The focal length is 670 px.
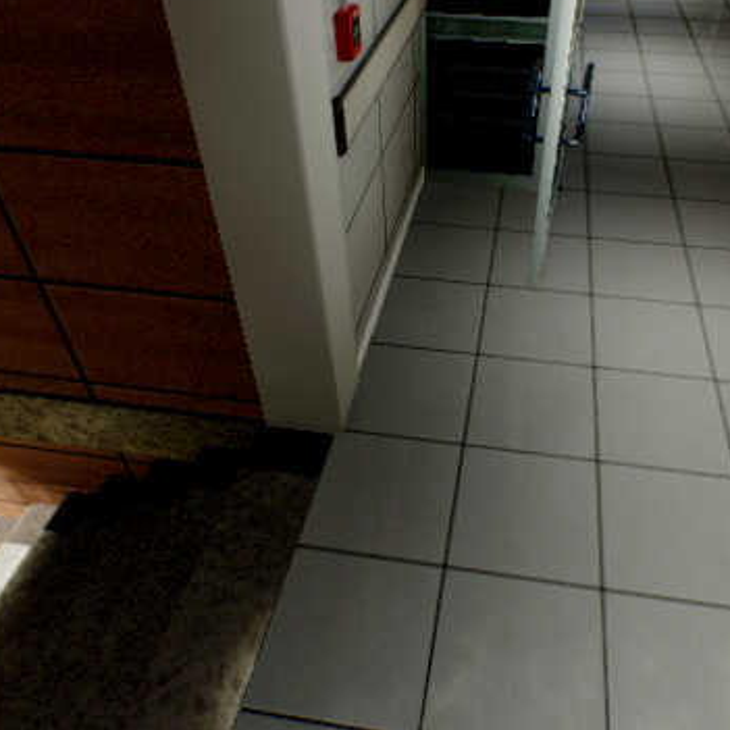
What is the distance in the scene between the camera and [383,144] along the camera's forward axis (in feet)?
9.43

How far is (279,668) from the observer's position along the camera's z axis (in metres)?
2.02

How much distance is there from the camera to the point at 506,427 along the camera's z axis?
8.43 feet

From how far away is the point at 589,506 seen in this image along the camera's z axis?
2294 mm

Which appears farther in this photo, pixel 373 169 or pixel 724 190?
pixel 724 190

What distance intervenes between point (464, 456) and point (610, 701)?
0.92m

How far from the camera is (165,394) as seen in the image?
2725 mm

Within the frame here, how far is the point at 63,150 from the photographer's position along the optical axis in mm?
2008

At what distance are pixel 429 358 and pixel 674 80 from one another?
3.73 meters

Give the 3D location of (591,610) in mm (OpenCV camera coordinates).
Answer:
(704, 748, 2040)

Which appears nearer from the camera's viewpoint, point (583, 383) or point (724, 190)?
point (583, 383)

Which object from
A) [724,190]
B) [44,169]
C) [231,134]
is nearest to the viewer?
[231,134]

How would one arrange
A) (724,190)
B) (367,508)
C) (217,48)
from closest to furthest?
(217,48) → (367,508) → (724,190)

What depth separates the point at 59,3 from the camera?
169cm

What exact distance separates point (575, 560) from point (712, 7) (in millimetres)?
6542

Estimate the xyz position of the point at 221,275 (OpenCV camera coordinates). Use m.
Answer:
(-0.46, -0.30, 2.21)

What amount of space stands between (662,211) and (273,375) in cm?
249

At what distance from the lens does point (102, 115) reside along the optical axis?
6.20 feet

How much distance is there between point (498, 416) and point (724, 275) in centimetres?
153

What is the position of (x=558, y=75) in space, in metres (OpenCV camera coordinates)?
(0.76, -1.13, 2.45)

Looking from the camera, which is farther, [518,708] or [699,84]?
[699,84]

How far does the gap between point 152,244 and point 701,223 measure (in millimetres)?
2880

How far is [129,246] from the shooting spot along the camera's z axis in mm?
2214
